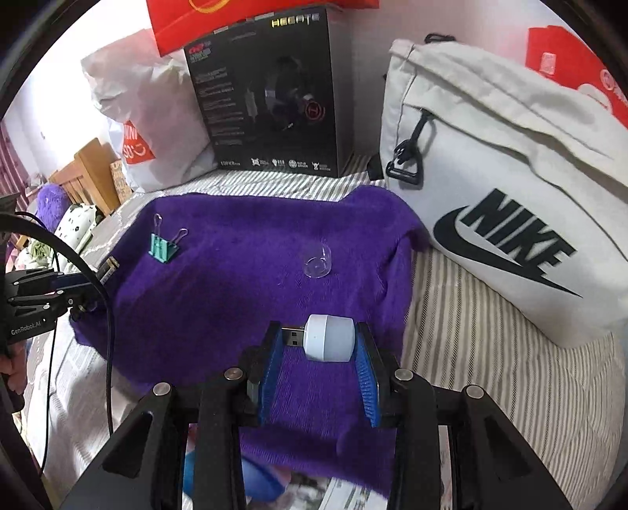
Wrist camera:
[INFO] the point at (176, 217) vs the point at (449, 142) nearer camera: the point at (449, 142)
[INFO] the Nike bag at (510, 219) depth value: 13.3 centimetres
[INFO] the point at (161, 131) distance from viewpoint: 25.9 centimetres
